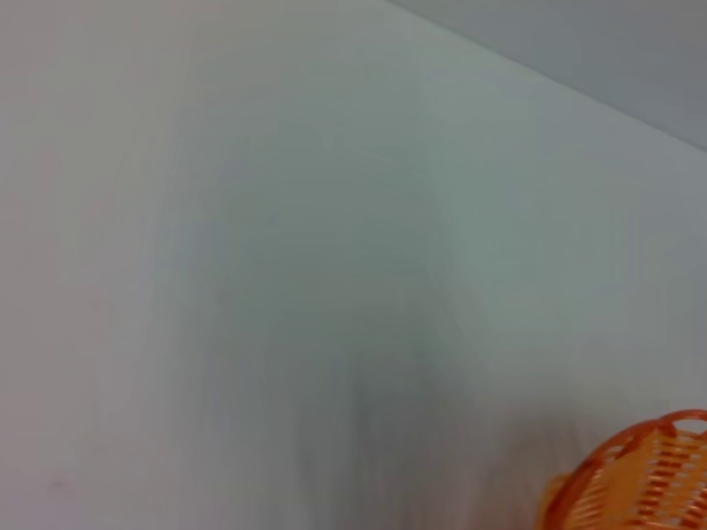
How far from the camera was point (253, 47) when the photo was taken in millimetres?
258

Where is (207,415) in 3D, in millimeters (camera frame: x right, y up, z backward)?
(-38, -39, -180)

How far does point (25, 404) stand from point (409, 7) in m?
0.255

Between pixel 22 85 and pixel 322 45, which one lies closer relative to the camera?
pixel 22 85

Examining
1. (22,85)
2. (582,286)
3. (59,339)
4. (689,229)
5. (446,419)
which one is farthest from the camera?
(689,229)

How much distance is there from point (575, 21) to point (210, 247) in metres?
0.242

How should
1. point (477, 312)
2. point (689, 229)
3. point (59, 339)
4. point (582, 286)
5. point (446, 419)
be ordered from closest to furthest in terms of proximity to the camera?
point (59, 339)
point (446, 419)
point (477, 312)
point (582, 286)
point (689, 229)

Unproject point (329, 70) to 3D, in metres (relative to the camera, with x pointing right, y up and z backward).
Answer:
(-0.010, 0.077, -0.278)

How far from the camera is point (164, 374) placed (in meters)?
0.179

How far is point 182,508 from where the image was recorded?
0.166 meters

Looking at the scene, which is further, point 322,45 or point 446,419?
point 322,45

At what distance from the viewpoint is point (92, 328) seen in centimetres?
17.3

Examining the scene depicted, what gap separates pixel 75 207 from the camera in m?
0.186

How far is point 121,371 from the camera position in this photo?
17.3 cm

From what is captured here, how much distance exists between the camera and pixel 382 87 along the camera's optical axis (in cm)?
29.3

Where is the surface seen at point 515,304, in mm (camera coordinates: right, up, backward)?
(64, -15, -277)

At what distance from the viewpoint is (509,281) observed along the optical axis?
28.2 centimetres

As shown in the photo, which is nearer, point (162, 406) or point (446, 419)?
point (162, 406)

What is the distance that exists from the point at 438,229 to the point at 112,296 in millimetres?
133

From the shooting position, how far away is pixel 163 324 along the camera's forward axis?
185mm

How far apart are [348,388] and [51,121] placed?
0.113 meters

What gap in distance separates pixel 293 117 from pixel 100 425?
0.434 feet

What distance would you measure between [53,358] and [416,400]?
11.0 centimetres
